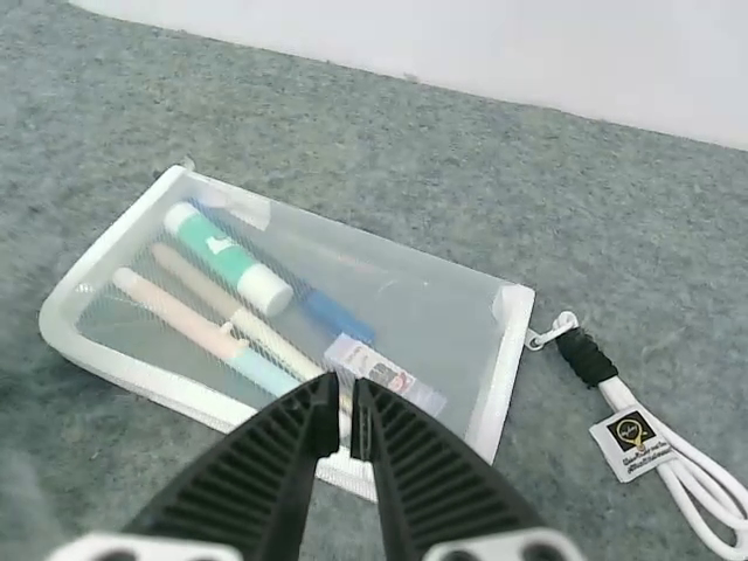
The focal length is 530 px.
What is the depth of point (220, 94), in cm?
37.3
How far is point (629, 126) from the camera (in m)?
0.418
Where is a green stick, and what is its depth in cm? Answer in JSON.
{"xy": [227, 256], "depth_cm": 29.0}
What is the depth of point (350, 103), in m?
0.387
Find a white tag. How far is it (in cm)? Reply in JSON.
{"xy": [631, 435], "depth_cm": 25.4}
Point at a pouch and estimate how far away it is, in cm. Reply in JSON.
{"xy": [403, 302], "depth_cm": 29.0}
